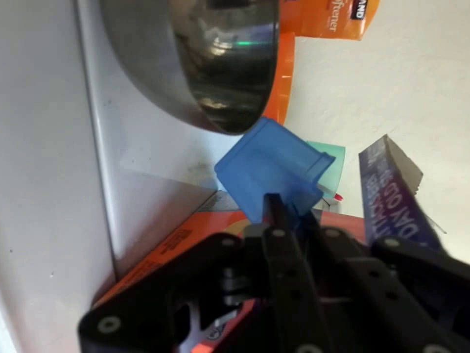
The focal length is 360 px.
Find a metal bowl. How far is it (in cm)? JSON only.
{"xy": [225, 64], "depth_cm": 19.9}
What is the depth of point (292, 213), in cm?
14.7
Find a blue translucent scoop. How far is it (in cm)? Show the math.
Position in the image: (268, 169)
Opposite edges: (240, 209), (306, 143)
Apparent size = √((306 − 240)² + (209 − 143)²) = 93 px
Actual size ≈ 4.8 cm
Depth = focal length × actual size ÷ apparent size = 360 × 4.8 ÷ 93 = 18.6 cm
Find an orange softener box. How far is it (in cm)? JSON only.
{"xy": [327, 18], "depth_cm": 43.4}
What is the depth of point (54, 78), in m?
0.15
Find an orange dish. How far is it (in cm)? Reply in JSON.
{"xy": [286, 84], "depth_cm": 46.2}
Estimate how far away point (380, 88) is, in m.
0.71
